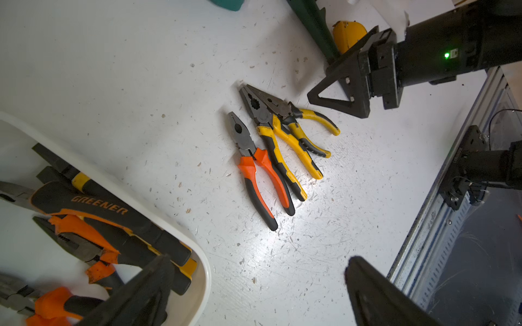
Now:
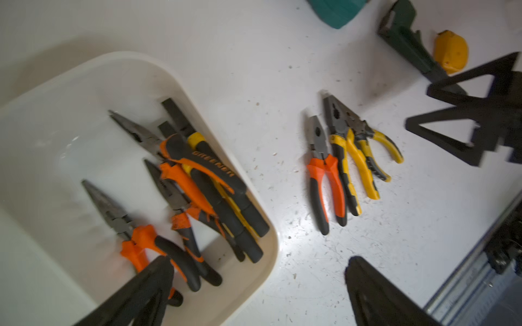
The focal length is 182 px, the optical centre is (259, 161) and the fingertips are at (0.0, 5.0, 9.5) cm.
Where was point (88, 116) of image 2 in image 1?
out of view
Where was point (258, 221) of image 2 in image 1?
[176, 248]
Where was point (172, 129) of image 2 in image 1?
[51, 176]
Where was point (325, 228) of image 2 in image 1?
[273, 224]
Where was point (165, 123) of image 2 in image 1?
[45, 169]
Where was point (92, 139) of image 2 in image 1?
out of view
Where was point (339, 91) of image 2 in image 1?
[256, 77]
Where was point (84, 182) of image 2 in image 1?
out of view
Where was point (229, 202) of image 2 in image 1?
[137, 238]
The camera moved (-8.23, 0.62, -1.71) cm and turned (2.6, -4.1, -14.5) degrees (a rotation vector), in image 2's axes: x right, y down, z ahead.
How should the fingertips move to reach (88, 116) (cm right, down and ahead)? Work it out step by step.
Match in image 1: out of view, so can't triangulate
Depth by eye ≈ 19.1 cm
Right of the camera ≈ -18.0 cm
Down from the camera ≈ -4.5 cm
Offset = (right, down, depth) - fingertips = (-18.0, -4.5, 19.1) - (0.0, 5.0, 9.5) = (-18.0, -9.5, 9.6) cm
Would closing now pinch that exact spot? no
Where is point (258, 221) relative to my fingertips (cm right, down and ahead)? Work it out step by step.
Match in image 1: (176, 248)
Lens distortion: small
With the camera's turn undone = (176, 248) rotated by (-2.6, 4.1, 14.5) degrees = (170, 233)
Disparity in x = 170 - 258 = -88 px
Pixels from centre = 170 - 259 = -89 px
Depth = (focal length × move right - pixels from centre × move ahead) / disparity = (182 × (-8.23) - (-89) × (-1.71)) / (-88) = (-1497.86 - 152.19) / (-88) = -1650.05 / (-88) = 18.8 cm
Right of the camera ≈ -0.1 cm
Down from the camera ≈ 5.7 cm
Offset = (right, down, depth) - fingertips = (-0.1, 5.7, 18.8) - (0.0, 5.0, 9.5) = (-0.1, 0.7, 9.3) cm
Would closing now pinch that exact spot? no
